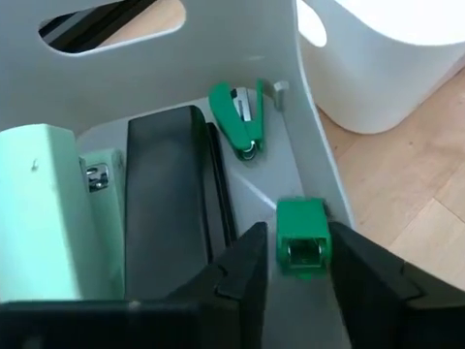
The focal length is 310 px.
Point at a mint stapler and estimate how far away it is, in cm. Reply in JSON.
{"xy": [33, 213], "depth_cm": 10.5}
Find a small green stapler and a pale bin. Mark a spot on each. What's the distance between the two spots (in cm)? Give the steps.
Small green stapler: at (302, 233), depth ≈ 9.9 cm
Pale bin: at (246, 44), depth ≈ 14.0 cm
Difference across the image ≈ 8.0 cm
Depth difference = 14.0 - 9.9 = 4.1 cm
Distance = √(difference across the image² + depth difference²) = √(8.0² + 4.1²) = 9.0 cm
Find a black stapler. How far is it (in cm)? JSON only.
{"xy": [169, 195], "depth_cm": 11.2}
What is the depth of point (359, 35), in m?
0.101
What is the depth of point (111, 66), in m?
0.135
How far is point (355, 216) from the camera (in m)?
0.153
